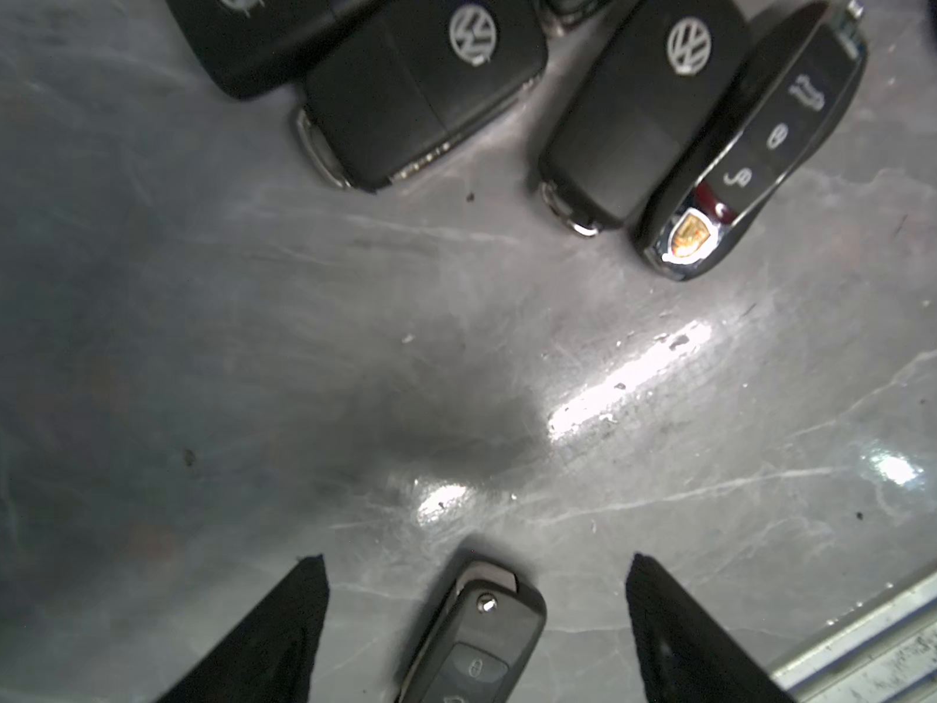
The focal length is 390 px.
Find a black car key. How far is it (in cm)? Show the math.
Position in the image: (669, 62)
Edge pixels: (589, 75), (691, 141)
Span in pixels = √((691 - 589)² + (141 - 75)²) = 121 px
Real span ≈ 3.3 cm
Depth = focal length · real span / span in pixels = 390 · 3.3 / 121 = 10.6 cm
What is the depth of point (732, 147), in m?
0.108
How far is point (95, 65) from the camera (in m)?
0.111
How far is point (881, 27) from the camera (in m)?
0.125
